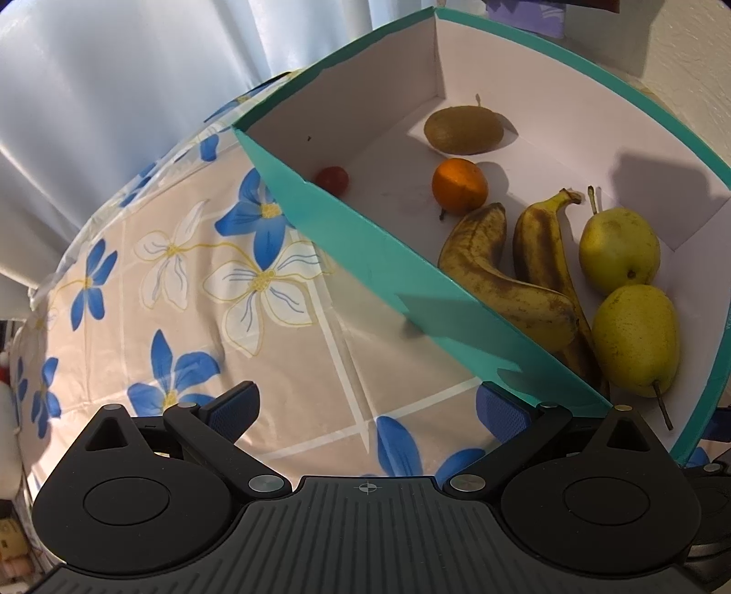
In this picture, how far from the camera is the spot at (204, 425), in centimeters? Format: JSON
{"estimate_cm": 8.1}
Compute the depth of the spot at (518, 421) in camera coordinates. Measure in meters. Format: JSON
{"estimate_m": 0.100}
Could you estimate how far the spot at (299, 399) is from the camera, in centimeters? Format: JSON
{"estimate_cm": 22.2}
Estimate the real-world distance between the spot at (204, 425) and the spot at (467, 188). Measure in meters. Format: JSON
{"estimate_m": 0.207}
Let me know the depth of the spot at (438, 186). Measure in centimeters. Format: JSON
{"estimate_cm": 22.5}
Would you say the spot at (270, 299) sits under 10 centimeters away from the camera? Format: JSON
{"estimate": false}
